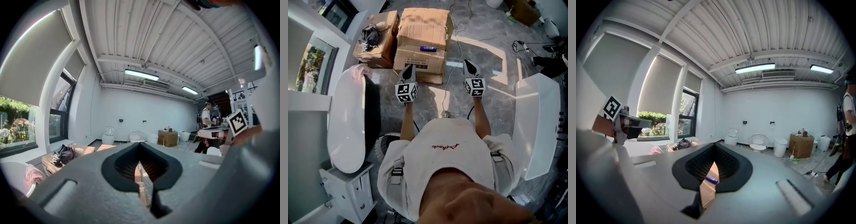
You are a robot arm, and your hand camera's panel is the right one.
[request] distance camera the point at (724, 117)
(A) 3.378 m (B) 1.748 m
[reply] (A) 3.378 m
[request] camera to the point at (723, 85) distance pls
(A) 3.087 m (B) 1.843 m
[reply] (A) 3.087 m
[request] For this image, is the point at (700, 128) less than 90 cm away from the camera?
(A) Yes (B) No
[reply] (B) No
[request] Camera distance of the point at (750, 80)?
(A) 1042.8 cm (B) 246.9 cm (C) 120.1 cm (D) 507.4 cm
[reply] (B) 246.9 cm
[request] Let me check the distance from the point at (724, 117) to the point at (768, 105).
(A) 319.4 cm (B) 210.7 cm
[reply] (B) 210.7 cm
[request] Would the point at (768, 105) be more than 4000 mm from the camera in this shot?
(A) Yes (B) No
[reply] (B) No
